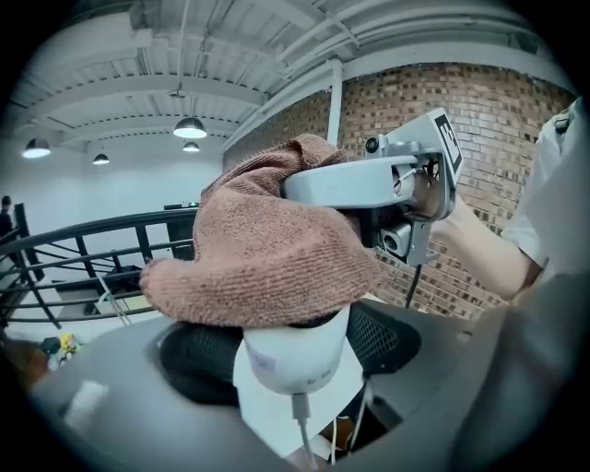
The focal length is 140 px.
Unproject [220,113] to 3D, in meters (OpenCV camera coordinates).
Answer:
(-1.909, -3.094, 2.702)

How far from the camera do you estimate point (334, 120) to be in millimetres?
1015

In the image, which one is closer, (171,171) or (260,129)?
(260,129)

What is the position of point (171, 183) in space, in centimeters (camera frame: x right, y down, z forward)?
(-451.7, -179.3, 395.6)

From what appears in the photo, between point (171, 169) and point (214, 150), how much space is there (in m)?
1.78

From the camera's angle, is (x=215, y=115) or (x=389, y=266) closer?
(x=389, y=266)

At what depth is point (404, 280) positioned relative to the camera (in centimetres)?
92.1

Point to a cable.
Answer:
[300,431]

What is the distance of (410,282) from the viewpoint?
0.89 metres

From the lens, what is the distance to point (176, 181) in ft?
13.36

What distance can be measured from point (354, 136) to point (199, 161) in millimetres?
5706

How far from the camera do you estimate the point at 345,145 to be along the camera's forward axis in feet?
3.77

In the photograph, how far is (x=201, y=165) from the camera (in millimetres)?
4534

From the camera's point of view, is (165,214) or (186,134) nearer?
(165,214)

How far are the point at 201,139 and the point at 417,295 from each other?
269.83 inches

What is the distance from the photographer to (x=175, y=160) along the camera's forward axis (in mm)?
3812

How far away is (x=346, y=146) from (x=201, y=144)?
18.603ft

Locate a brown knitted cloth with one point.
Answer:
[263, 253]

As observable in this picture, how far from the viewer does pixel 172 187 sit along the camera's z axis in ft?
13.27
